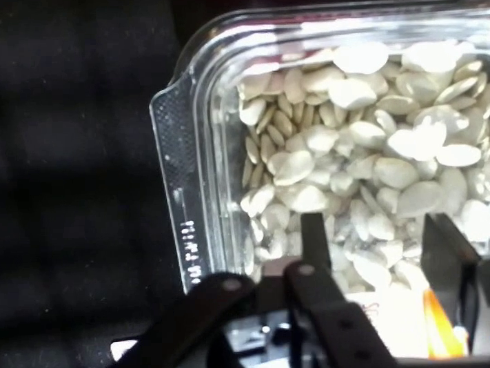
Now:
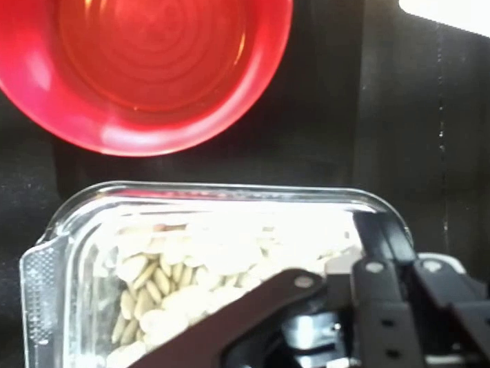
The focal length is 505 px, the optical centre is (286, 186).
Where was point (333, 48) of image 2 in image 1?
out of view
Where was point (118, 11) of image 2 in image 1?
out of view
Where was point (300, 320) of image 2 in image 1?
moved
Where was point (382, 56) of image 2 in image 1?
out of view
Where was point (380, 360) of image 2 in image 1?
on the gripper
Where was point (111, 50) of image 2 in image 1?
out of view
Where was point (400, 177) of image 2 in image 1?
out of view
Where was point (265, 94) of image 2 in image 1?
out of view
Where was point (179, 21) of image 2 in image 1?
out of view
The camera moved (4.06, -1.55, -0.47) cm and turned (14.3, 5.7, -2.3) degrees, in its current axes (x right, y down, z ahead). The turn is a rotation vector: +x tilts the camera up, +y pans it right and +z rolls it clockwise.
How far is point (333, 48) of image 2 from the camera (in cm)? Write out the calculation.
In image 1: out of view, so can't triangulate
Estimated depth ≈ 25.0 cm
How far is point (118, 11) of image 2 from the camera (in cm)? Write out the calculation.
In image 1: out of view, so can't triangulate
Estimated depth ≈ 23.4 cm
